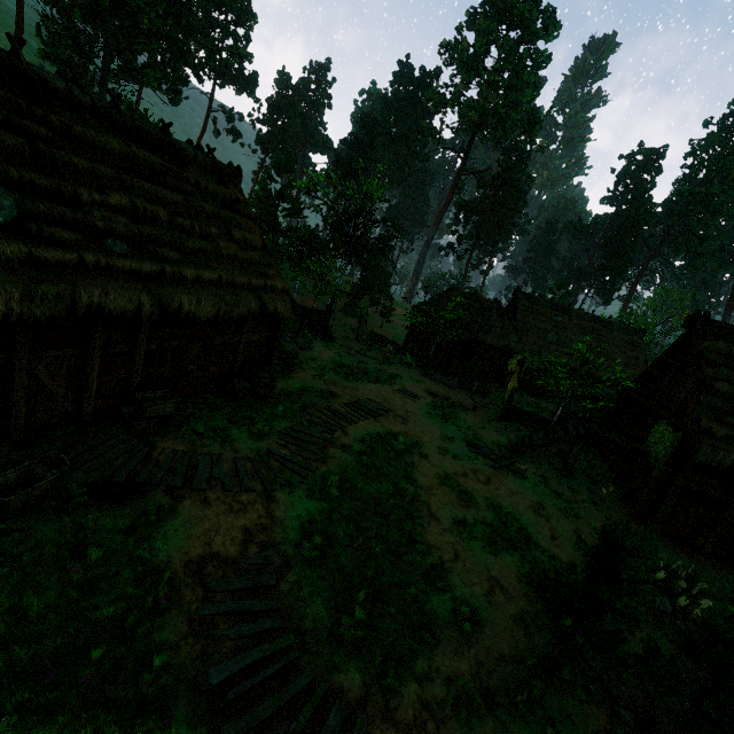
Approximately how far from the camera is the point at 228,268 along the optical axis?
40.1ft

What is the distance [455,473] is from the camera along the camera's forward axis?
1303 centimetres

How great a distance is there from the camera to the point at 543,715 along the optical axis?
21.4 ft

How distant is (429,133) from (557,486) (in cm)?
6810

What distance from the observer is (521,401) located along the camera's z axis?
85.8 ft

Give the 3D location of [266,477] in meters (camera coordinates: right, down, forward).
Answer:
(-2.58, 2.85, 9.45)

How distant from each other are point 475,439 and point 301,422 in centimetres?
798

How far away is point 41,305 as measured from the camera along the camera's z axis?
23.2 feet

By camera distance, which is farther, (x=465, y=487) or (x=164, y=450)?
(x=465, y=487)

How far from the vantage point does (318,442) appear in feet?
39.0

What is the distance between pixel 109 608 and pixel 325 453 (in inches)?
261

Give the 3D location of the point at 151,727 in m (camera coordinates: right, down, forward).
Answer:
(-2.71, 4.54, 4.62)

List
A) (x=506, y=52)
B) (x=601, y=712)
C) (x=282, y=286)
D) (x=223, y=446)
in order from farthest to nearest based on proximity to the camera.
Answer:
(x=506, y=52)
(x=282, y=286)
(x=223, y=446)
(x=601, y=712)

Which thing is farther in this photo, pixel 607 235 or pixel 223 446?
pixel 607 235

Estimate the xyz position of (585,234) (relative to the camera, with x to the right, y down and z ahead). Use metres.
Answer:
(37.67, -22.84, 63.28)

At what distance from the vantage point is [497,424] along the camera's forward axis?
19.8 metres

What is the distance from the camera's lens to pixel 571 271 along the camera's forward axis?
63969mm

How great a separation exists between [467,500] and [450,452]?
2954 mm

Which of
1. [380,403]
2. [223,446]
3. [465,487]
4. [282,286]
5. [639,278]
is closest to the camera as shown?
[223,446]

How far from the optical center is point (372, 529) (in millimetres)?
9141

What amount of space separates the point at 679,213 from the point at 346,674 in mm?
78957

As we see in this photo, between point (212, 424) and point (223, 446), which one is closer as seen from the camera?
point (223, 446)

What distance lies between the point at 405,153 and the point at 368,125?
470 inches
